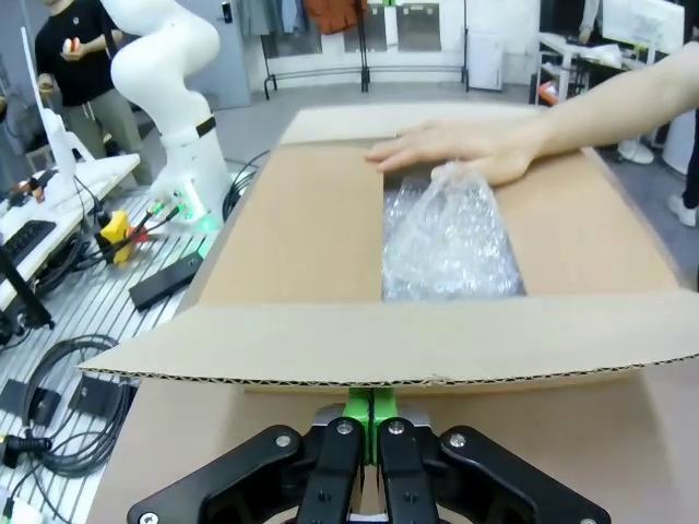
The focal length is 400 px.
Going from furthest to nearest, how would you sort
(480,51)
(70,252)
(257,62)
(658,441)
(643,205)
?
(257,62), (480,51), (643,205), (70,252), (658,441)

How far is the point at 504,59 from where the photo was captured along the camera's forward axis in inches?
138.35

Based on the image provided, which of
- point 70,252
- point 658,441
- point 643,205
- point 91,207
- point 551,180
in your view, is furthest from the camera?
point 643,205

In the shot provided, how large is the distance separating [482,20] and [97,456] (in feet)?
14.199

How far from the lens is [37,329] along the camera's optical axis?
0.550 meters

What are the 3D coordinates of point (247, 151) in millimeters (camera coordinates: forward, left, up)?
(2814, 776, 899)

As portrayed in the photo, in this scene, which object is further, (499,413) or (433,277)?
(499,413)

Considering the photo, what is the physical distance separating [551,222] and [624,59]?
3.110m

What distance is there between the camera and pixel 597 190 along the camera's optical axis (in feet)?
1.029

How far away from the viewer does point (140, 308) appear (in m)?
0.611

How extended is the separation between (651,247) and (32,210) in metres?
1.302

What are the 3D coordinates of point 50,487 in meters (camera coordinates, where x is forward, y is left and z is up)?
(0.367, 0.413, -0.299)

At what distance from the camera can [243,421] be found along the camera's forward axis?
0.300 meters

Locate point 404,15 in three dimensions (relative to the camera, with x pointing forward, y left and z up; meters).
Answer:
(3.341, -0.541, 2.541)

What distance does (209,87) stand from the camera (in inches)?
141.62

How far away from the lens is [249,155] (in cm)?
274.8

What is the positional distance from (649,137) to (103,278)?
3.703m

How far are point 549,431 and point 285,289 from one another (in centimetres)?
22.9

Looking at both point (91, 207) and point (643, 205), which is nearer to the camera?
point (91, 207)

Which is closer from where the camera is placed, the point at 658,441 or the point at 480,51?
the point at 658,441

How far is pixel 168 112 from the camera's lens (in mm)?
628

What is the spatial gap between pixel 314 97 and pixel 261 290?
381.2 cm

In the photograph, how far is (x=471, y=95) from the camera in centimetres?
339.1
